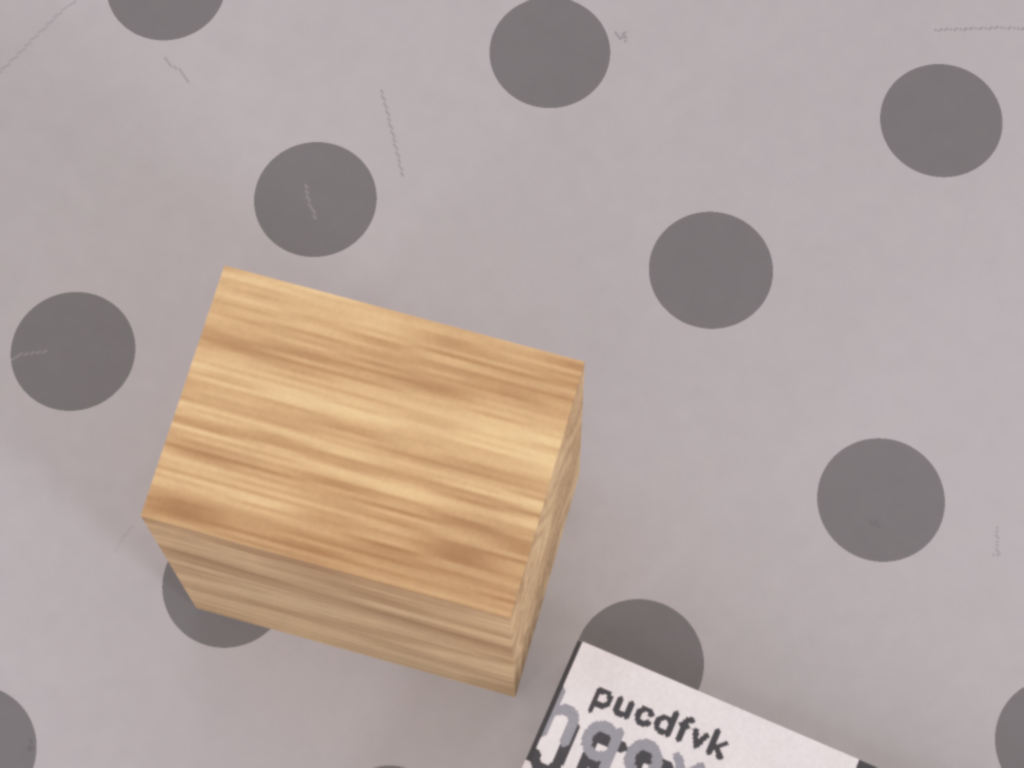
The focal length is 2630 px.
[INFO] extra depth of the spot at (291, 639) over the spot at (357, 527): 66 mm
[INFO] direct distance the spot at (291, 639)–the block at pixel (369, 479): 74 mm
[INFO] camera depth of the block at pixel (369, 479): 423 mm
